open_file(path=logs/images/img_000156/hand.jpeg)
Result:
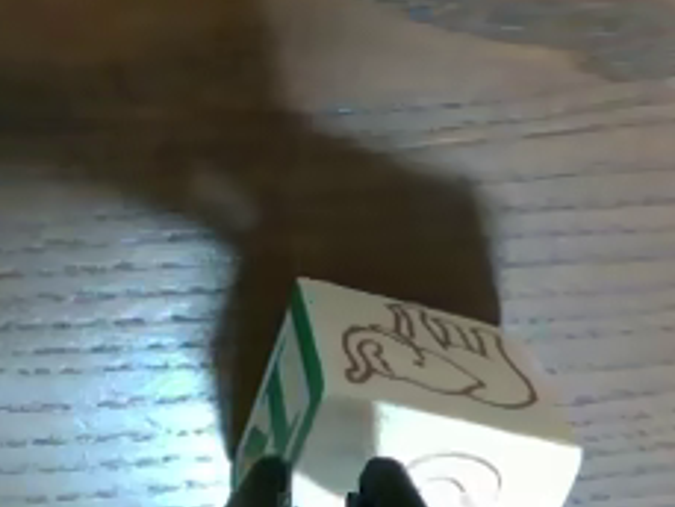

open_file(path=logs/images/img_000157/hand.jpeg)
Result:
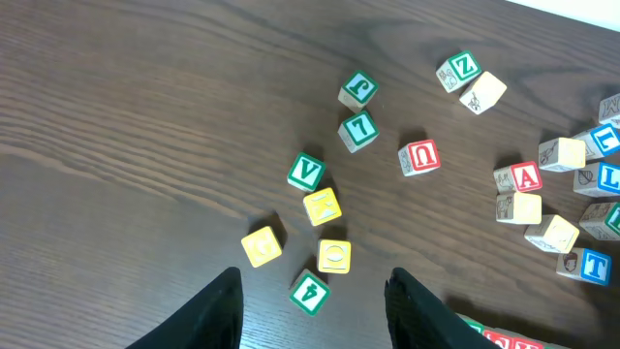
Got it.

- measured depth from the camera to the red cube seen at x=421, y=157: 0.325 metres
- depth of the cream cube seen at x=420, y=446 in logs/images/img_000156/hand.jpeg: 0.101 metres
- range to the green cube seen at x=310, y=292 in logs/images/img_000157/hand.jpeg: 0.295 metres
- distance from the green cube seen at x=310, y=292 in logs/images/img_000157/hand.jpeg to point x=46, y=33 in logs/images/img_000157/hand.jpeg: 0.408 metres
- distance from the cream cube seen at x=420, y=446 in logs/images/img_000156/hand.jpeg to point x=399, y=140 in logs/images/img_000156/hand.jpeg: 0.038 metres
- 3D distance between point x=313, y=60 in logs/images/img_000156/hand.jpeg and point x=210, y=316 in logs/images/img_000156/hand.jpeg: 0.035 metres
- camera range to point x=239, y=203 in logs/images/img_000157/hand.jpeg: 0.334 metres
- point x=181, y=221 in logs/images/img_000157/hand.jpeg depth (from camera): 0.326 metres
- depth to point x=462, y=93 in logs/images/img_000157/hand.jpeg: 0.364 metres
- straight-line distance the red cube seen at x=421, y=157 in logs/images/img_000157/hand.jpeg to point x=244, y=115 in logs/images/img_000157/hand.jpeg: 0.196 metres
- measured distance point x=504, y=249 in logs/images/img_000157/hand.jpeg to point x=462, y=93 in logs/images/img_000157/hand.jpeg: 0.182 metres
